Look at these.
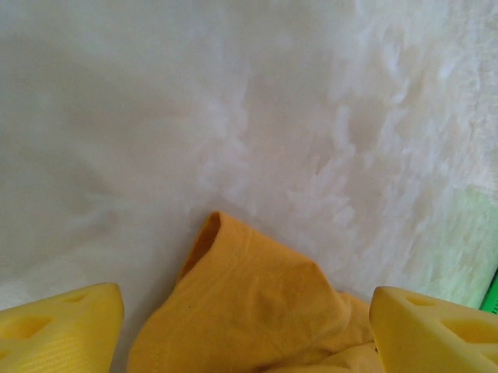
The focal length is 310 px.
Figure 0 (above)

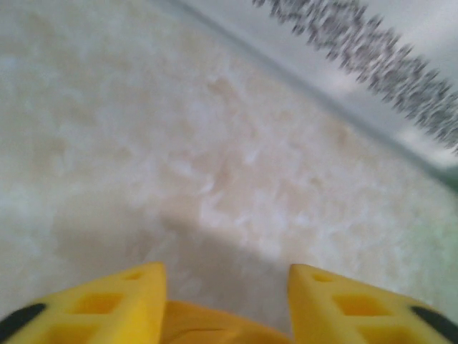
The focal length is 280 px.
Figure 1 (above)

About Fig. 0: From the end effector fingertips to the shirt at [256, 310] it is 8 cm.
